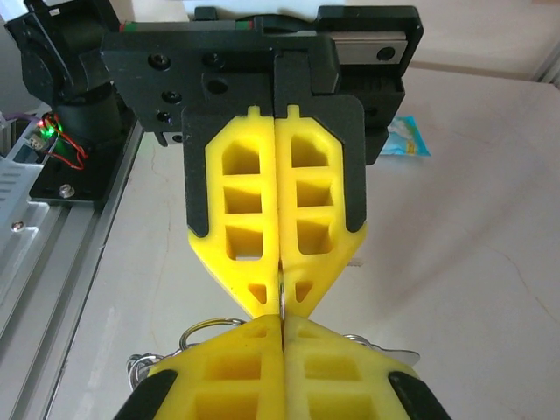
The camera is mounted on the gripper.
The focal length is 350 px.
<question>Estimate the distance that separates the spot at pixel (482, 260) and the spot at pixel (110, 221). Measure in cm. A rough figure will do. Number only.</question>
<answer>38</answer>
<question>In terms of distance from the camera, by what margin does the spot at pixel (437, 33) exceed the spot at pixel (482, 260)? Measure in cm. A rough figure will do. Number only.</question>
<answer>27</answer>
<question>So how far away from us is the spot at pixel (217, 244) in this picture? Measure in cm. A rough figure will do. Number only.</question>
<answer>9</answer>
<question>Give me the range from the camera to the spot at pixel (430, 336). Measure in cm. A rough figure will do. Number only.</question>
<answer>30</answer>
<question>Identify the one closer to the camera: the spot at pixel (110, 221) or the spot at pixel (406, 108).</question>
<answer>spot at pixel (110, 221)</answer>
